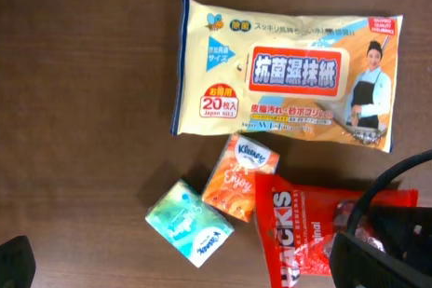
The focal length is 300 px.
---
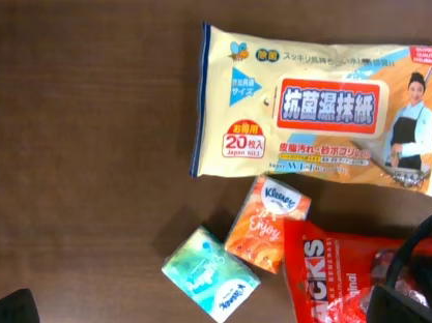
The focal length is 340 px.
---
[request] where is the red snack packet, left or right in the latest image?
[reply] Right.
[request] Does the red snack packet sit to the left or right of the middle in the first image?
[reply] Right.
